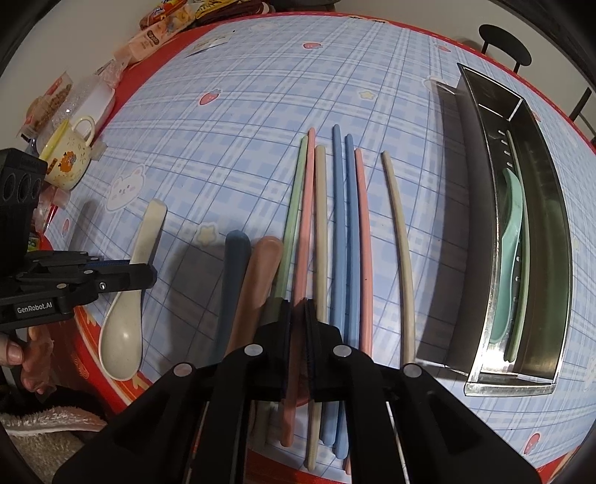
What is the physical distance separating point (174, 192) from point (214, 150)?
5.0cm

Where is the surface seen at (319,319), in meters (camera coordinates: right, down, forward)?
(0.013, 0.041, 0.125)

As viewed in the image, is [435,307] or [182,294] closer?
[435,307]

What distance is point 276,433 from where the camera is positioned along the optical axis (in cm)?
10.9

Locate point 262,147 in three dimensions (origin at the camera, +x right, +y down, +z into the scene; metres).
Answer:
(-0.027, -0.080, 0.171)

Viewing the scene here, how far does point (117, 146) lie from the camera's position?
221 millimetres

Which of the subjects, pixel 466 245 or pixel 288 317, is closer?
pixel 288 317

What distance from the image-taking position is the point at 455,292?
11.8 centimetres

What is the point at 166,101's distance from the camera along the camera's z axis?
0.754 feet

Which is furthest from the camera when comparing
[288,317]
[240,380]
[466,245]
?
[466,245]

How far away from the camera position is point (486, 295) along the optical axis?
0.082 m

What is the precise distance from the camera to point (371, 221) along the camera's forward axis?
0.459ft

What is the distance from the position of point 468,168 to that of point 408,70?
15.5 centimetres

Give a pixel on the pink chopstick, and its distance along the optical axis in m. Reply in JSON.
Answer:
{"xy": [307, 231], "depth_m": 0.142}

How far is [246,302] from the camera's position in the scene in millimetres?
124

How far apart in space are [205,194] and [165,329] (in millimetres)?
107

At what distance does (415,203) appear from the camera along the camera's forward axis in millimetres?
139

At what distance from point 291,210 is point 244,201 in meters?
0.036
